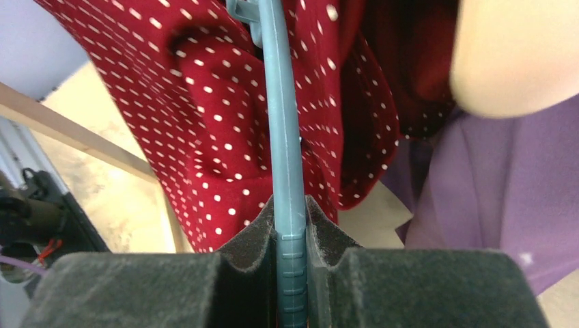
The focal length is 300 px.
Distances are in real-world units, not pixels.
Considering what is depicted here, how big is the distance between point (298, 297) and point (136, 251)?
43.5 cm

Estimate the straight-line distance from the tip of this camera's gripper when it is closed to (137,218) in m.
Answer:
0.400

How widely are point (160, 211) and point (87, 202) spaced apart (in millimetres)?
150

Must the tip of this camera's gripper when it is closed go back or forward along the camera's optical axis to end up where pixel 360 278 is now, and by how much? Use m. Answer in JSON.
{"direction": "back", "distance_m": 0.116}

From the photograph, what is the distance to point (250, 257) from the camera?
7.3 centimetres

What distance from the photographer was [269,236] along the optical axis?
0.092 meters

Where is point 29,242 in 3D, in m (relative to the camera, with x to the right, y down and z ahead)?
(-0.387, 0.108, 0.427)

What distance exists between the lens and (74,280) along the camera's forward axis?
0.032 meters

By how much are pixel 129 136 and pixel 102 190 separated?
0.331ft

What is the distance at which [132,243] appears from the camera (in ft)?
1.471

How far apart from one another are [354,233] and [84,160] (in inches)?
18.48

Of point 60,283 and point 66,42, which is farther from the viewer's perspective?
point 66,42

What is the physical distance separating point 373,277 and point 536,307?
1.7 cm

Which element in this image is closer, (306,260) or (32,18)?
(306,260)

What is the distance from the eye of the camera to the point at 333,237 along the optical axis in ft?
0.293

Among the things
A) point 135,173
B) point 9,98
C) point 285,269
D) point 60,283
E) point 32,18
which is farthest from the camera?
point 32,18

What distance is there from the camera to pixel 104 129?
0.523 metres

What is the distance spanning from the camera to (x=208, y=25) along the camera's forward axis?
152mm

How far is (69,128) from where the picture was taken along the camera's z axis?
0.304 m

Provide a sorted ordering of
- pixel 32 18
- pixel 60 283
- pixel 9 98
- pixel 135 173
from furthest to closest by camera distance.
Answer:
1. pixel 32 18
2. pixel 135 173
3. pixel 9 98
4. pixel 60 283

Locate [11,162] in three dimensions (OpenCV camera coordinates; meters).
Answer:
(-0.510, -0.011, 0.527)

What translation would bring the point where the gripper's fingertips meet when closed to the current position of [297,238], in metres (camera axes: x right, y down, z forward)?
(0.002, 0.007, -0.054)

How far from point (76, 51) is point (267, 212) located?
2.294 ft

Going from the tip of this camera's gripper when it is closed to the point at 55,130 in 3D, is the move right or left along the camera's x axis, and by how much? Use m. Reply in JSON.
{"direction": "left", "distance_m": 0.232}

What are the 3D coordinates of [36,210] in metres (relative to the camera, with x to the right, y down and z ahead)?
(-0.373, 0.060, 0.422)

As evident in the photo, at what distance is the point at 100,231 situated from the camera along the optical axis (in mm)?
463

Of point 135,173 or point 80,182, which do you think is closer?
point 135,173
